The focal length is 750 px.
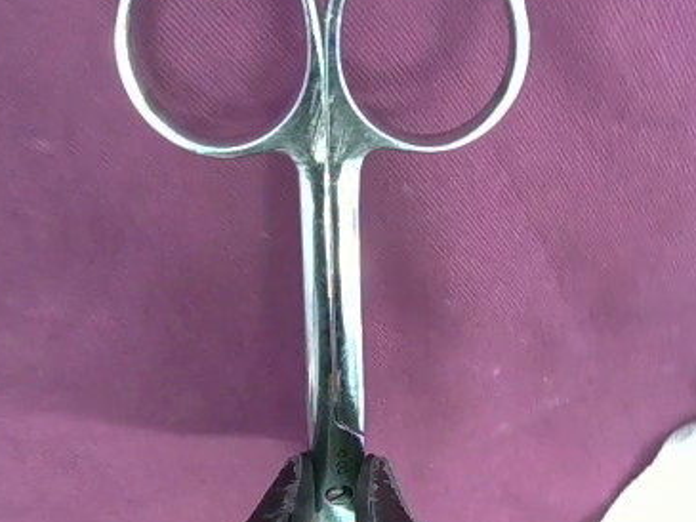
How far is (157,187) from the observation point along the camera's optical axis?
0.12 m

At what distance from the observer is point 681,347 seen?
15.8 cm

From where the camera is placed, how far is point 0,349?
0.13 m

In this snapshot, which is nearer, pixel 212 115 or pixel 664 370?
pixel 212 115

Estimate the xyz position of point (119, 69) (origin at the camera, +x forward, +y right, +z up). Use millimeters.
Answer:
(109, -32, 27)

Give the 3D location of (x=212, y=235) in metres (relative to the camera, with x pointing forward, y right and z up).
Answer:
(0.126, -0.022, 0.004)

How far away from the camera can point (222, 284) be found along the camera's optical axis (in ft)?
0.43

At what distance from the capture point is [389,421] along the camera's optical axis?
0.16m

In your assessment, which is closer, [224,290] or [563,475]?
[224,290]

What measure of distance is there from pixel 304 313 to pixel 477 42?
0.181ft

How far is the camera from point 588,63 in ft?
0.40

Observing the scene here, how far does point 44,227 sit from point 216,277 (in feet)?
0.09

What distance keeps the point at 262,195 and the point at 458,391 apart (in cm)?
6.2

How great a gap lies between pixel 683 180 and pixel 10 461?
5.43 inches

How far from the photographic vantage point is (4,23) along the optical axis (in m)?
0.10

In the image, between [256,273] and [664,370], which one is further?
[664,370]

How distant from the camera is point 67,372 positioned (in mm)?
135

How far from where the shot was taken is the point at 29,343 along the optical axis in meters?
0.13

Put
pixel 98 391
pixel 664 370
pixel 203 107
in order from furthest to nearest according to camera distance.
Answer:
pixel 664 370 > pixel 98 391 > pixel 203 107

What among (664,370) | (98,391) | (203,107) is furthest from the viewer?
(664,370)

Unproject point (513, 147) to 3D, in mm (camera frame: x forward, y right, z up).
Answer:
(127, 28, 19)

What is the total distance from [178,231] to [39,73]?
31 mm
